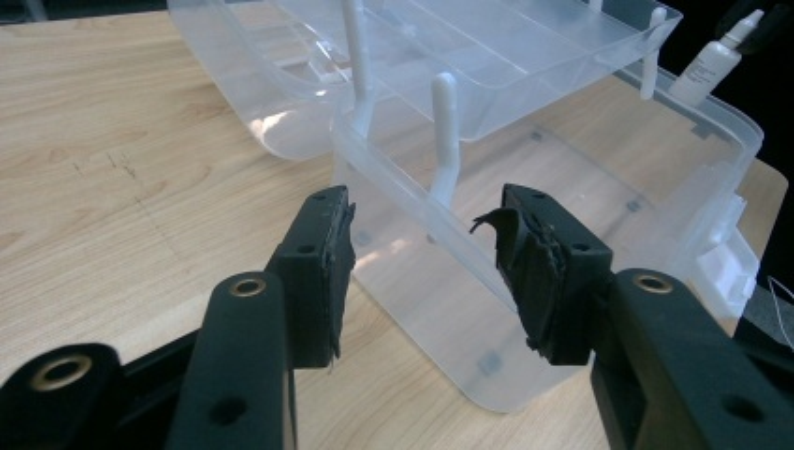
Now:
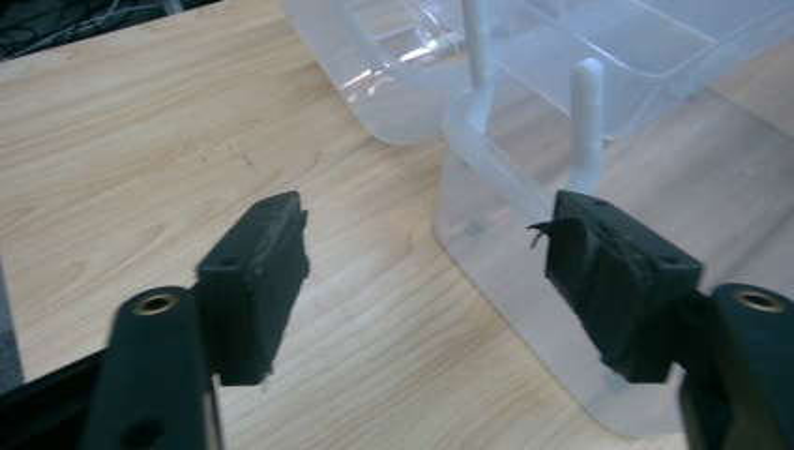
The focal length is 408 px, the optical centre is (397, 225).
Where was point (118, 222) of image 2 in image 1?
out of view
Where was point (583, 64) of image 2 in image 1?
[440, 76]
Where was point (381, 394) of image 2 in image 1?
hidden
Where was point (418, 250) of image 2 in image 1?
hidden
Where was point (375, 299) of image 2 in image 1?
hidden
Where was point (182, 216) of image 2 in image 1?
[44, 224]
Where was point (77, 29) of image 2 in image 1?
out of view
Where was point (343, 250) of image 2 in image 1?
[233, 258]
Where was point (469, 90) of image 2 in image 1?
[353, 102]
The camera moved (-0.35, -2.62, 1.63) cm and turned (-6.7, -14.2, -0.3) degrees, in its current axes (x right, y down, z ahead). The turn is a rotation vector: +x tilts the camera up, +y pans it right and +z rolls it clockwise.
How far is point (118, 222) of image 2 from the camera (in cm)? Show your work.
Match in image 1: out of view, so can't triangulate
Depth by eye ~ 26.6 cm
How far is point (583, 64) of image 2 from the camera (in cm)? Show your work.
Match in image 1: (440, 76)
Lens distortion: small
With the camera's turn undone = (440, 76) rotated by (6.7, 14.2, 0.3) degrees = (554, 8)
Shift in y = 8 - 64 = -56 px
Pixels from centre = 8 - 225 = -217 px
Depth = (focal length * move down - pixels from centre * move ahead) / shift = (408 * (-2.62) - (-217) * 1.63) / (-56) = (-1068.96 - (-353.71)) / (-56) = -715.25 / (-56) = 12.8 cm
